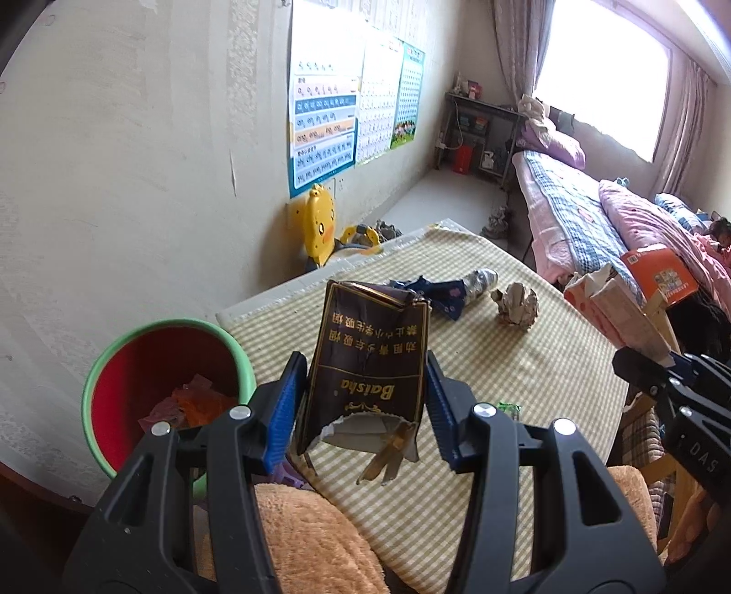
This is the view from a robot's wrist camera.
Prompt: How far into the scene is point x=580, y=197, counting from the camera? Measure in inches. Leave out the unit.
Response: 38.0

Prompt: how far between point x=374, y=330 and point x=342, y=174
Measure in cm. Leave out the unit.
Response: 97.3

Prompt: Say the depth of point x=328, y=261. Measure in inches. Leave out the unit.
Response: 36.7

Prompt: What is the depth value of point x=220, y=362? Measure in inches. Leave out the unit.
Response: 13.0

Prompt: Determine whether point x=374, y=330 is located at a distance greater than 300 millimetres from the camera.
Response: no

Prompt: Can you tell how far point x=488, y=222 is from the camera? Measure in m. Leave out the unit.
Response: 1.692

